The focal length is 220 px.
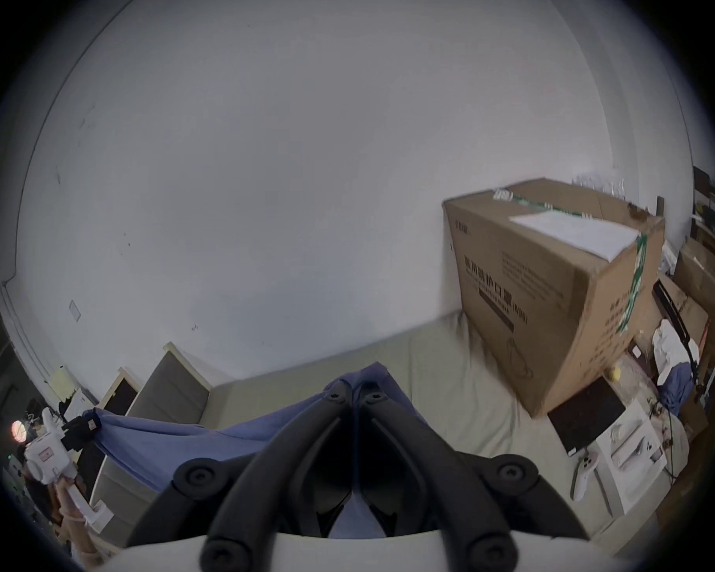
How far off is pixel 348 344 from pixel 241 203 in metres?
0.748

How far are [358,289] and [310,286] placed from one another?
0.189m

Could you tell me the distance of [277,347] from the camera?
992 millimetres

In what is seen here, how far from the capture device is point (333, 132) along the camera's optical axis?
0.616 m

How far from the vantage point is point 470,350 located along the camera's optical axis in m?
0.752

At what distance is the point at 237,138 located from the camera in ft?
1.906

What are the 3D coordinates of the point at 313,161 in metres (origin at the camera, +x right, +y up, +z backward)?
(-0.144, 0.416, -0.657)

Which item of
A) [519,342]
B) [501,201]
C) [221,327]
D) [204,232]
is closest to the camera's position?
[519,342]

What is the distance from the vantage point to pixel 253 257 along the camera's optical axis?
78.8cm

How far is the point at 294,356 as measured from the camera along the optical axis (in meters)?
1.022

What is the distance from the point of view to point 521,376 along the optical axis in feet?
1.670

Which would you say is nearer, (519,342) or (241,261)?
(519,342)

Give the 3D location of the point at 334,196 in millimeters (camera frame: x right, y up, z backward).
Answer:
(-78, 306, -720)

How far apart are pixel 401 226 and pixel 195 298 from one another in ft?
3.082

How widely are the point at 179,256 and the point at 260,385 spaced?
726 millimetres

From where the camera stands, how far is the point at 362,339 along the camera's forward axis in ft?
3.288

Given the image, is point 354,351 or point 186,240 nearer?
point 186,240

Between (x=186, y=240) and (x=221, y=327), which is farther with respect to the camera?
(x=221, y=327)

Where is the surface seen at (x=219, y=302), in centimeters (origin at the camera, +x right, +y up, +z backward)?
(-60.6, -6.9, -85.7)

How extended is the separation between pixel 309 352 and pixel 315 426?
3.300 feet

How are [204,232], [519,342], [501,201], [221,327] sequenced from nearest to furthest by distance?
[519,342] < [501,201] < [204,232] < [221,327]

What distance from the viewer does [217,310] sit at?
0.874 m

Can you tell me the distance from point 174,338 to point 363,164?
4.138 ft
